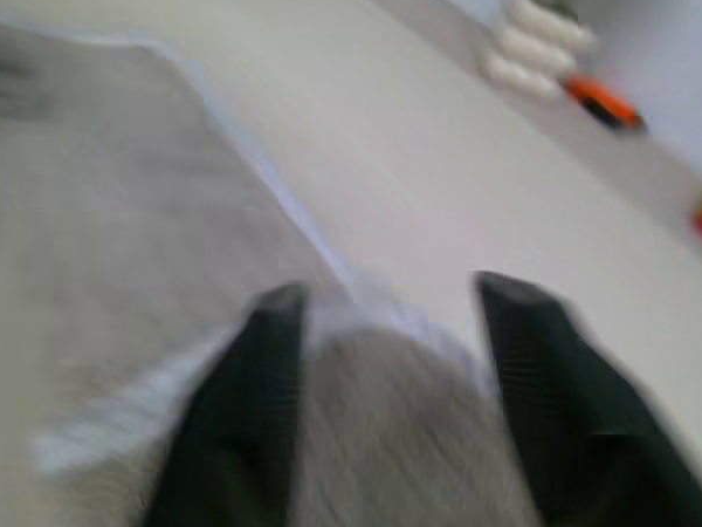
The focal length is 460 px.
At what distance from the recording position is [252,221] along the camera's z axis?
0.621 feet

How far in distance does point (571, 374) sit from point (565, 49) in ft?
1.601

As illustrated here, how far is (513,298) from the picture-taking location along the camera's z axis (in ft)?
0.283

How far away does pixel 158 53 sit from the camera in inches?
10.79

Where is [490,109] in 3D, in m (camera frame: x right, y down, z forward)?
(0.122, -0.134, 0.402)

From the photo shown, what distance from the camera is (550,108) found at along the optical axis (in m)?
0.457

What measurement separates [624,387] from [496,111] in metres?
0.378

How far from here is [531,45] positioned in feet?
1.473

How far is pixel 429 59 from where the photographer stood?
1.474 ft

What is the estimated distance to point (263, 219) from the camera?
0.634 feet

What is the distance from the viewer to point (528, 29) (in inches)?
17.38

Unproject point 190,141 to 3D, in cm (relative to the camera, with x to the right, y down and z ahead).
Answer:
(-7.7, -5.9, 22.0)

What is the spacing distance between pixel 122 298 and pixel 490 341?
11.3cm

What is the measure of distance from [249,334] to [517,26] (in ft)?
1.545

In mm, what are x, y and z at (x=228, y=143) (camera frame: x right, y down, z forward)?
(-61, -60, 230)

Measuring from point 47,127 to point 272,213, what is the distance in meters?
0.103

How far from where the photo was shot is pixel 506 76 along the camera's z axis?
470 mm
